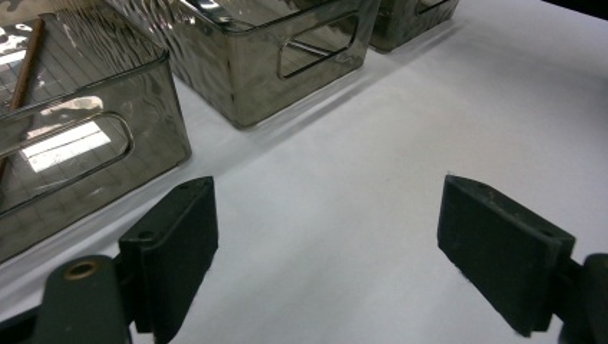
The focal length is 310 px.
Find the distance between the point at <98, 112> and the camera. 5.7 inches
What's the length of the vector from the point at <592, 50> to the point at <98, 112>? 19.8 inches
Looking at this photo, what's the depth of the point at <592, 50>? 14.4 inches
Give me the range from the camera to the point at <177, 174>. 8.0 inches
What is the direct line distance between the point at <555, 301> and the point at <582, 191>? 8.6 inches
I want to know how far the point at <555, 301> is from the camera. 2.6 inches
